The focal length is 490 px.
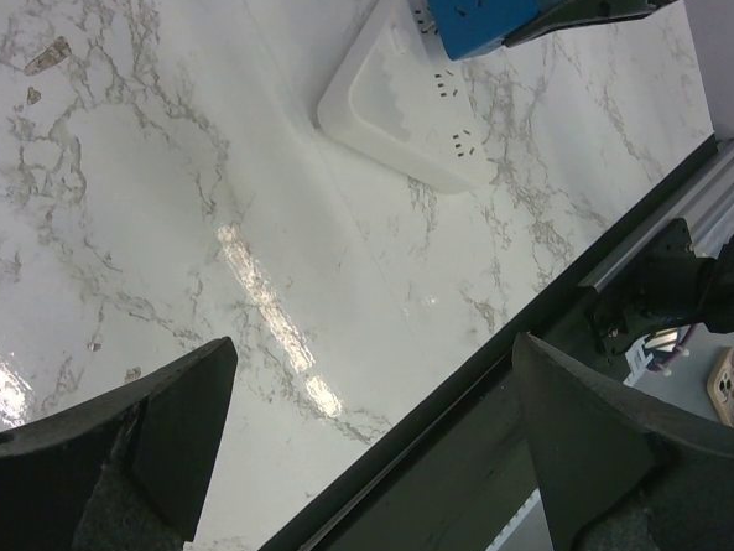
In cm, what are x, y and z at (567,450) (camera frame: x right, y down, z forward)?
(4.4, 3.9, 10.5)

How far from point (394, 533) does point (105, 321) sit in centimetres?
24.9

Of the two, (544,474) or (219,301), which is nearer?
(544,474)

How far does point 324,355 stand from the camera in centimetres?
32.7

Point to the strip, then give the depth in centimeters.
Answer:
(401,104), 30.2 centimeters

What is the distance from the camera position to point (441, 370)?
0.378 metres

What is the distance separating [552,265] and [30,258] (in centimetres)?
39.3

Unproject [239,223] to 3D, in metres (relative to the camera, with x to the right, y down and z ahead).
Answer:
(-0.077, -0.031, 0.296)

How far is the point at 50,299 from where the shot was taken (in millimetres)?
247

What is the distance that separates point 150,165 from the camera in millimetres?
270

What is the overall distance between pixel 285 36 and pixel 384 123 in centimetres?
8.7

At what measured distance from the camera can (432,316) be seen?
37.3 centimetres

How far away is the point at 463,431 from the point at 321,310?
0.162 m

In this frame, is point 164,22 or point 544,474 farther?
point 164,22

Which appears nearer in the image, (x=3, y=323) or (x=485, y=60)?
(x=3, y=323)

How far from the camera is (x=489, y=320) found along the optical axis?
0.405m

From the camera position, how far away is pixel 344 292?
333 millimetres

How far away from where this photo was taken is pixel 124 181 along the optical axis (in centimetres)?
26.3

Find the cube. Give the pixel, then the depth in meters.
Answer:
(482,10), 0.275 meters
